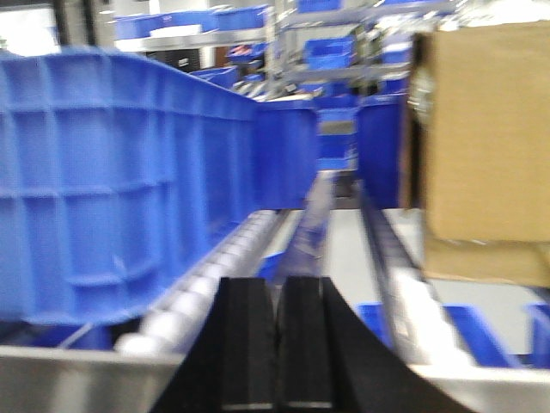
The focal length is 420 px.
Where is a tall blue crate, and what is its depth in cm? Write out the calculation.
Location: (285, 133)
Opposite edges: (286, 101), (286, 207)
Apparent size = 207 - 101 = 106 px
True size ~ 16.8 cm
Depth = focal length * true size / apparent size = 420 * 16.8 / 106 = 66.6 cm
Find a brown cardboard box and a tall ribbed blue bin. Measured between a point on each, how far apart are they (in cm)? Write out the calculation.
Brown cardboard box: pixel (476, 163), depth ~ 30.5 cm
Tall ribbed blue bin: pixel (126, 152), depth ~ 25.9 cm
Gap across the image ~ 23.6 cm
Depth gap = 30.5 - 25.9 = 4.6 cm
Distance = sqrt(gap across the image**2 + depth gap**2) = sqrt(23.6**2 + 4.6**2) = 24.0 cm
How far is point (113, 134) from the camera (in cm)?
24.8
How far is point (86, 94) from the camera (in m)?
0.23
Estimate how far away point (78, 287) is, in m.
0.25
